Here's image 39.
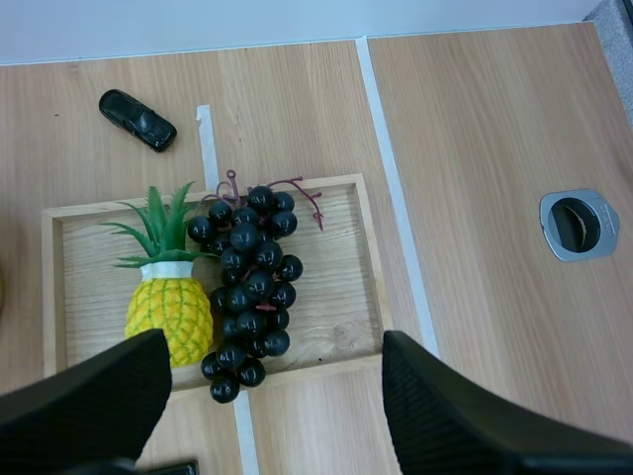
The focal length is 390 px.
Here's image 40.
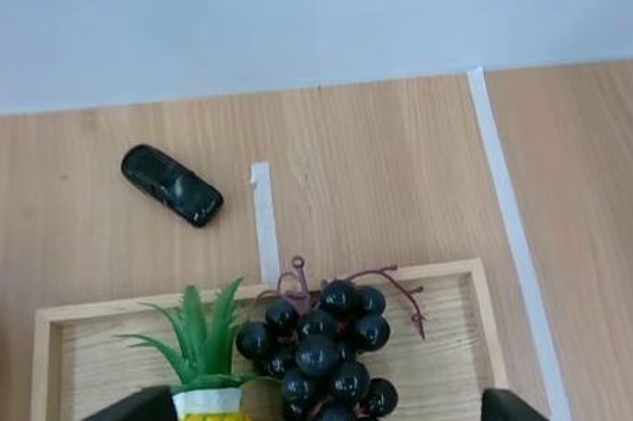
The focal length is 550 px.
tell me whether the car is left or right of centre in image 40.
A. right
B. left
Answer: B
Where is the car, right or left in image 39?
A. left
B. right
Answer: A
